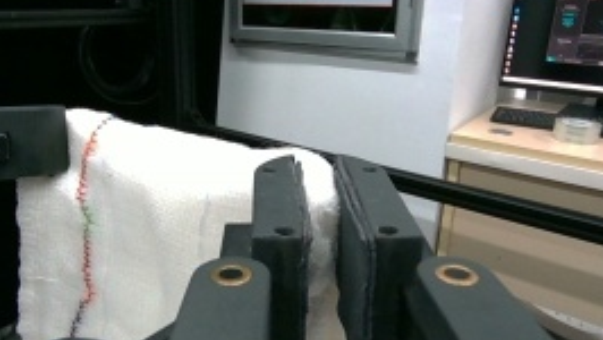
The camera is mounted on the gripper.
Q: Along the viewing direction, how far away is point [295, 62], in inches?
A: The depth is 58.5 in.
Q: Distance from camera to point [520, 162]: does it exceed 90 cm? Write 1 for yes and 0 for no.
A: 1
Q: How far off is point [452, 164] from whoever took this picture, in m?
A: Looks like 1.320 m.
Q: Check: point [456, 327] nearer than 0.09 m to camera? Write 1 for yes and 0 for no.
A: 1
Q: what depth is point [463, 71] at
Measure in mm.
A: 1285 mm from the camera.
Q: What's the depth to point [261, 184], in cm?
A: 9.3 cm, roughly.
